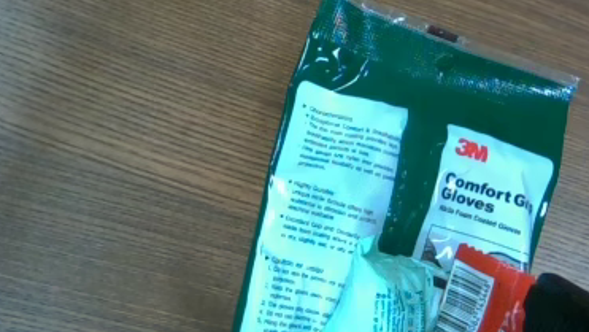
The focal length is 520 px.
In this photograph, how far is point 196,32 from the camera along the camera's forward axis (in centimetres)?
22.9

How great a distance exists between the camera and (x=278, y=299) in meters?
0.22

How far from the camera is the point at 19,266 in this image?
21.0cm

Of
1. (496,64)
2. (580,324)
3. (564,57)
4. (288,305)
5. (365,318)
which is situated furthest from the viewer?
(564,57)

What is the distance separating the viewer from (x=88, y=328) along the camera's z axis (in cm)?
21.6

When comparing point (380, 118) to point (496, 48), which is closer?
point (380, 118)

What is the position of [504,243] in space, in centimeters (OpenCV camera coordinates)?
(9.5, 3.5, 24.5)

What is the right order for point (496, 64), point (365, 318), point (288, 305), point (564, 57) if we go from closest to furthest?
point (365, 318) → point (288, 305) → point (496, 64) → point (564, 57)

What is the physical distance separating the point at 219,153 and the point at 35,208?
0.08m

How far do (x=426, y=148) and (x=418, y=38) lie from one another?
0.167 ft

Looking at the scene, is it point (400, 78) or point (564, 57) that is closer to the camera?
point (400, 78)

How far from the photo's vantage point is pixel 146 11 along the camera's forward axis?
0.734 ft

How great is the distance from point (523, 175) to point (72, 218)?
0.20 metres

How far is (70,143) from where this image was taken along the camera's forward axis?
215 mm

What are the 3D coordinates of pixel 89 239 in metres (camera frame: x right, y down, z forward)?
(-0.088, 0.031, 0.217)

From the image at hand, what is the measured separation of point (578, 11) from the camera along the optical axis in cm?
27.4

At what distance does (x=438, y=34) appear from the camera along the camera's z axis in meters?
0.24

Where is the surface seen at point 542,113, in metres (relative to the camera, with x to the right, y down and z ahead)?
(0.119, -0.026, 0.256)

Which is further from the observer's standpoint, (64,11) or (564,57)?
(564,57)

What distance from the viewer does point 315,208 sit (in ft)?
0.74

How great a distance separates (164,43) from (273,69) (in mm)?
51

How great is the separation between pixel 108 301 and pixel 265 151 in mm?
93

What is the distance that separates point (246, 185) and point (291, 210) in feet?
0.08
